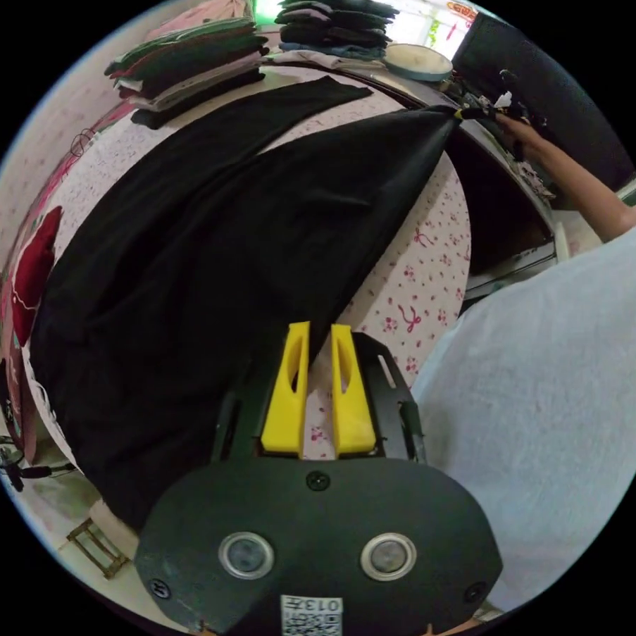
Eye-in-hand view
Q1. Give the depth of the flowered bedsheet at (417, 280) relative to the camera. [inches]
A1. 8.2 in

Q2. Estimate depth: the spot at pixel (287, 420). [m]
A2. 0.066 m

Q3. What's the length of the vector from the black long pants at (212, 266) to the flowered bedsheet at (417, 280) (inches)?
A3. 8.7 in

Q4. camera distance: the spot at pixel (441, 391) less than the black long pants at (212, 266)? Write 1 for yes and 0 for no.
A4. 1

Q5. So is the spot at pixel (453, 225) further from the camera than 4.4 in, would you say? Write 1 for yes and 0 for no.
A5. 1

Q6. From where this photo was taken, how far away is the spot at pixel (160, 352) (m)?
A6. 0.158 m

